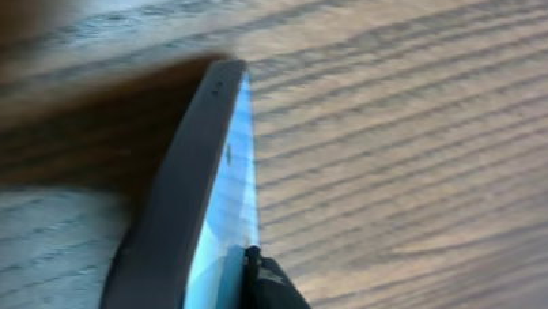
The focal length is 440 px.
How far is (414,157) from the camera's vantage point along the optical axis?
149 mm

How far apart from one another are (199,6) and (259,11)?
15mm

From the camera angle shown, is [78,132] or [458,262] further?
[458,262]

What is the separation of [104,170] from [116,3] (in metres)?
0.038

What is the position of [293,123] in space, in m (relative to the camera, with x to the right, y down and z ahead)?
(0.005, -0.008, 0.120)

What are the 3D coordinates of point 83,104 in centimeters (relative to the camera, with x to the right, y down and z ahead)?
(-4.1, -1.1, 9.1)

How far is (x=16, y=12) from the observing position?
0.253 ft

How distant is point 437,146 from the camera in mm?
152

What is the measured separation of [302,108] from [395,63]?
0.102ft

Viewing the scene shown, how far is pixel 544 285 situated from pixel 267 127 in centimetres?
19.0

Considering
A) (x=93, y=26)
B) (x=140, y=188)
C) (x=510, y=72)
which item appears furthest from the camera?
(x=510, y=72)

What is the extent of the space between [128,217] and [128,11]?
1.97 inches

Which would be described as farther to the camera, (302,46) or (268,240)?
(268,240)

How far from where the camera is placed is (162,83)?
0.097m

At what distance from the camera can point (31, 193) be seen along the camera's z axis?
0.093 m

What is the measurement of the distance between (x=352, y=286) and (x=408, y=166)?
0.155 ft

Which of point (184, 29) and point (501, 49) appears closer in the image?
point (184, 29)

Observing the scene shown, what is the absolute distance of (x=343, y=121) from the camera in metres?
0.128

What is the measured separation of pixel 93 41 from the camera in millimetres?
86

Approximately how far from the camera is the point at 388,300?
0.177 m

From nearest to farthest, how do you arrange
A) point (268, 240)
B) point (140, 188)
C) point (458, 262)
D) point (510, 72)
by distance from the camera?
point (140, 188) < point (268, 240) < point (510, 72) < point (458, 262)

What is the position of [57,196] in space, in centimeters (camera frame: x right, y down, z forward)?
(-4.9, 1.0, 9.7)

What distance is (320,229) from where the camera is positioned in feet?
0.468
